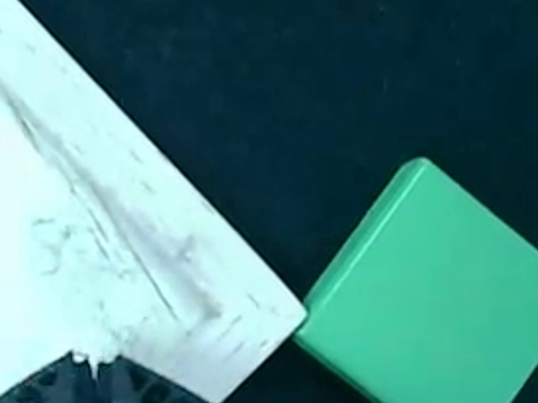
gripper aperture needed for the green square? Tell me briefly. Close to 3.7cm.
